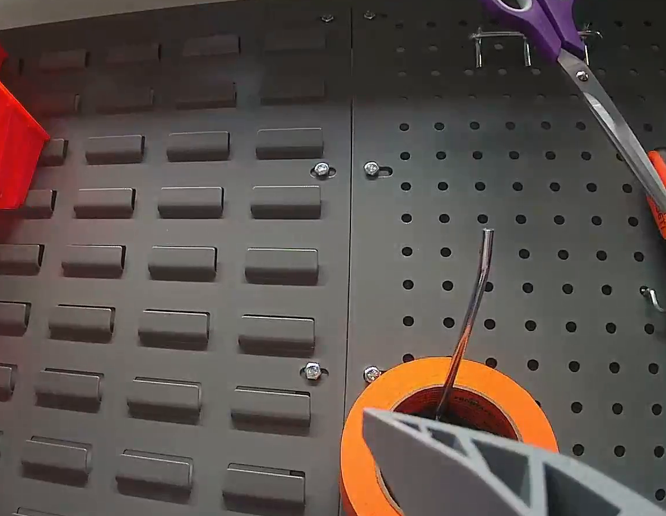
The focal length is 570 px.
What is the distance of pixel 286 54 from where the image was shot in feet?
1.56

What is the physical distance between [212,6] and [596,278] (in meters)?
0.38

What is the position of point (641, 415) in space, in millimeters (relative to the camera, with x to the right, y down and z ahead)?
(192, 95, 365)

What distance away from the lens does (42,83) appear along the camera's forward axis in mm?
480

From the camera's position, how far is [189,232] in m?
0.42

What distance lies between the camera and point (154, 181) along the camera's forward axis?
1.431 ft

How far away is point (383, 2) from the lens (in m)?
0.49

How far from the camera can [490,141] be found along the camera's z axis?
0.44 metres

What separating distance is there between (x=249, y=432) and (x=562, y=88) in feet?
1.13

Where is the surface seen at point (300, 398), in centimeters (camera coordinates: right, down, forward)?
(-1.8, 9.1, 37.1)

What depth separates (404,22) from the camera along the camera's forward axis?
19.10 inches

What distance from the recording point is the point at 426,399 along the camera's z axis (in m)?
0.34

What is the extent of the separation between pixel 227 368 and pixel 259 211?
0.390 ft

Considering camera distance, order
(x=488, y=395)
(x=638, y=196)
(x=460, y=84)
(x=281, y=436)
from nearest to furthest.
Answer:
(x=488, y=395) → (x=281, y=436) → (x=638, y=196) → (x=460, y=84)

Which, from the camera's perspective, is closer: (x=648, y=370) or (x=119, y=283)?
(x=648, y=370)

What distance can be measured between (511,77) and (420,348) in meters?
0.23

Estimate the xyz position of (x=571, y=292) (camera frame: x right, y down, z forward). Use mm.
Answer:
(156, 22, 396)

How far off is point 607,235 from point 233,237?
0.837 feet

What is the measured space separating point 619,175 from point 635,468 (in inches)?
7.75

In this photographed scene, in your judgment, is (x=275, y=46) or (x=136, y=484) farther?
(x=275, y=46)

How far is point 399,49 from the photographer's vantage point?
477 millimetres

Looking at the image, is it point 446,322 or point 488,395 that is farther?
point 446,322

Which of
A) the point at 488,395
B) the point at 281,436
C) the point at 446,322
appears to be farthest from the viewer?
the point at 446,322
